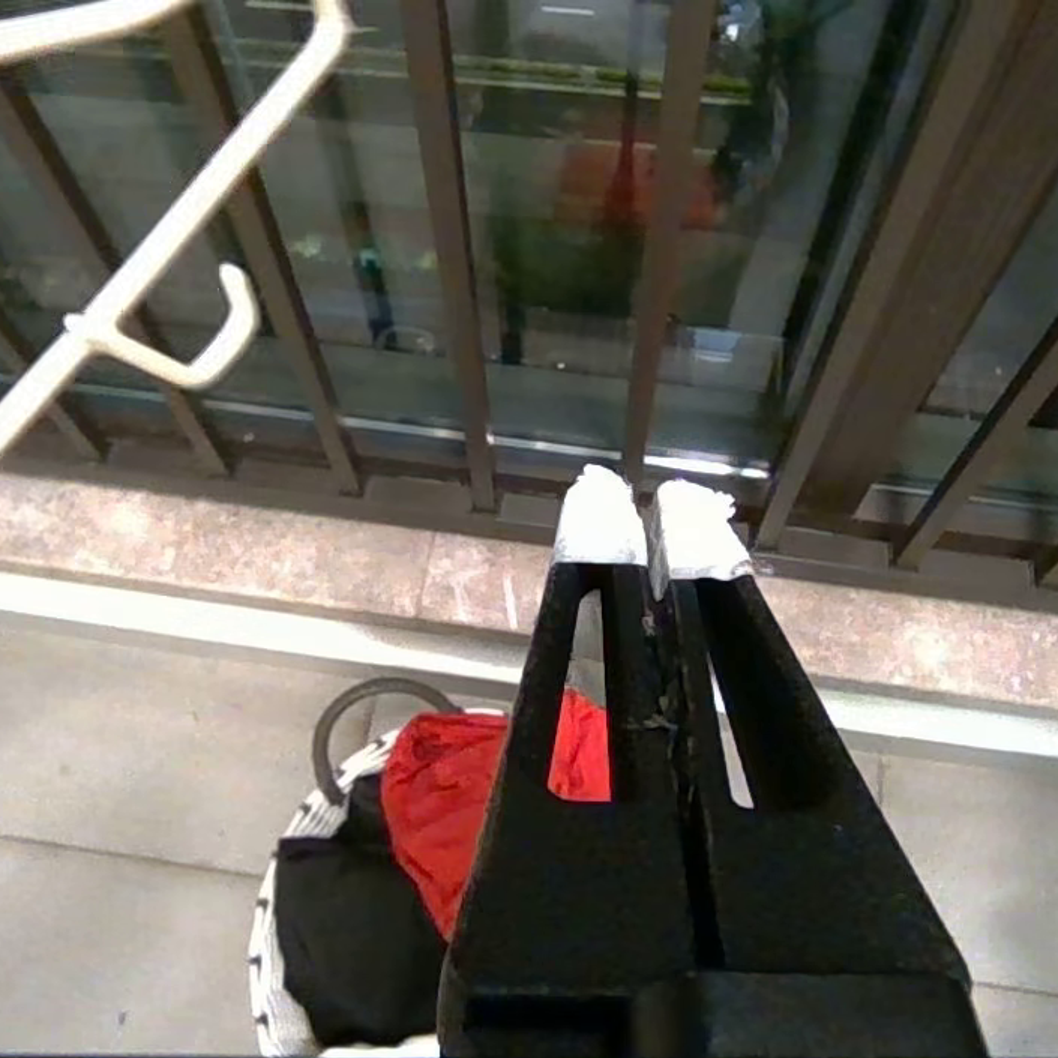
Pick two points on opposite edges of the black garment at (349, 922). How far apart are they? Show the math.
Physical size: about 11.1 cm
Endpoints: (282, 949), (418, 896)
Size in the image = sqrt((418 - 282)^2 + (949 - 896)^2) = 146 px
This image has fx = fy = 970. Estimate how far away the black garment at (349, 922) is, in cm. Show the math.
Depth = focal length * physical size / size in the image = 970 * 11.1 / 146 = 73.7 cm
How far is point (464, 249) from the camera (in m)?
0.645
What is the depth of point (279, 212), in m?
0.656
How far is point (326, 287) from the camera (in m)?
0.725
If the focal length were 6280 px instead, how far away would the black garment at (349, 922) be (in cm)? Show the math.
Depth = focal length * physical size / size in the image = 6280 * 11.1 / 146 = 477.5 cm
